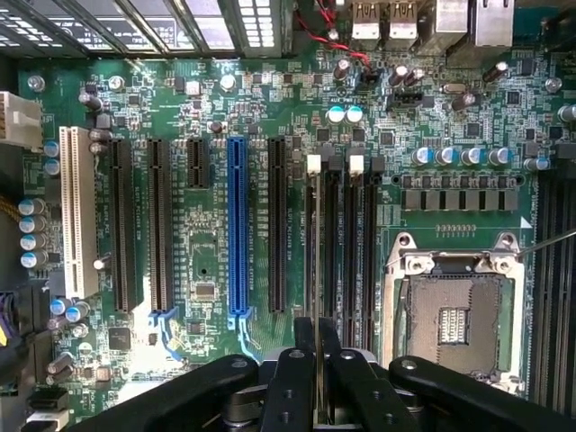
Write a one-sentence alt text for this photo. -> A black gripper reaches over a green computer circuit board with rows of slots and a square metal-framed socket.
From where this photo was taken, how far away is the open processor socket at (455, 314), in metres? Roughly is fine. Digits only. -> 0.19
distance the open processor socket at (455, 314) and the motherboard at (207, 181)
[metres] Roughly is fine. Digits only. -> 0.15
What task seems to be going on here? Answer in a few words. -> Assembling or servicing a computer
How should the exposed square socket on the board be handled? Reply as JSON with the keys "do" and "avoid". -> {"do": "approach gently and hold parts only by their edges", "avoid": "touching or pressing on the delicate contacts inside"}
